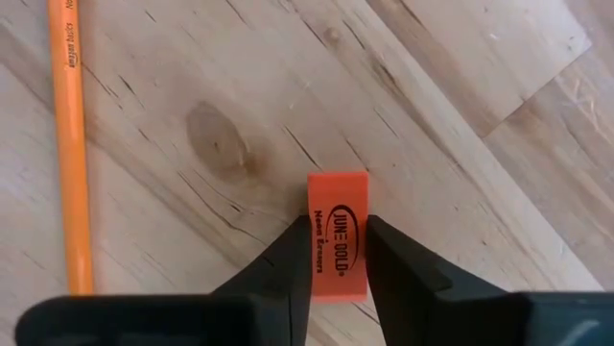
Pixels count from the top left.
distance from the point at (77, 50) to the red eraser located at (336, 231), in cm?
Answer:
9.7 centimetres
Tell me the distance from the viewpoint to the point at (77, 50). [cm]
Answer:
9.4 centimetres
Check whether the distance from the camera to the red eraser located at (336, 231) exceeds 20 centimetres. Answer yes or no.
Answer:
no
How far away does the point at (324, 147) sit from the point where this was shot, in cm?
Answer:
10.3 centimetres
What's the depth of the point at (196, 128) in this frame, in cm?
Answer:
10.2 centimetres
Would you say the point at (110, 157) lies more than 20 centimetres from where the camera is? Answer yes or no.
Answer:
no
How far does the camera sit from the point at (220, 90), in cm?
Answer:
9.9 centimetres
